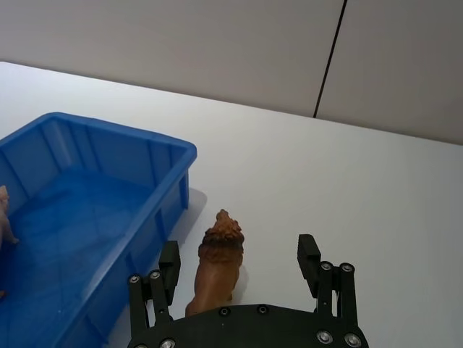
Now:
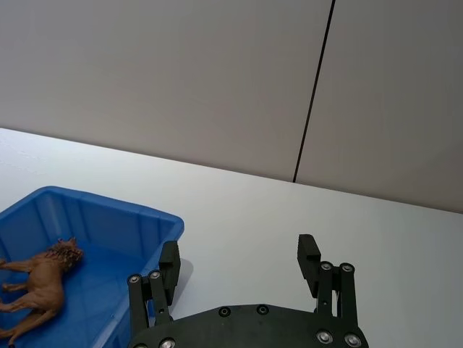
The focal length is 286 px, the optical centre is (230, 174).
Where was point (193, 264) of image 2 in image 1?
[206, 195]
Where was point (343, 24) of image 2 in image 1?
out of view
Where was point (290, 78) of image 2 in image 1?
out of view
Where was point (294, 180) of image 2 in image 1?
[314, 115]
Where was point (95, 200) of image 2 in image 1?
[102, 126]
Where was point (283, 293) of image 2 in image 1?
[301, 225]
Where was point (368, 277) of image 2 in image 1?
[391, 212]
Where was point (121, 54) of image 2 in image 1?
out of view
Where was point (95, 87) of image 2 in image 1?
[98, 11]
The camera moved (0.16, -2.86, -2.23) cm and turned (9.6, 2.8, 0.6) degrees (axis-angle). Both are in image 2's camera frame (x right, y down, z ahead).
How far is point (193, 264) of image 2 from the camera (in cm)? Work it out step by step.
Same point in image 1: (206, 195)
Lens distortion: small
With the camera's turn undone = (206, 195) rotated by (-9.6, -2.8, -0.6) degrees = (191, 245)
Shift in y = 245 - 264 = -19 px
Pixels from centre = 245 - 174 = 71 px
Depth = (focal length * move down - pixels from centre * move ahead) / shift = (286 * (-2.86) - 71 * (-2.23)) / (-19) = (-817.96 - (-158.33)) / (-19) = -659.63 / (-19) = 34.7 cm
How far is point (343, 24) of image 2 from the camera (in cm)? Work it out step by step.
Same point in image 1: out of view, so can't triangulate
Depth by eye ≈ 38.9 cm
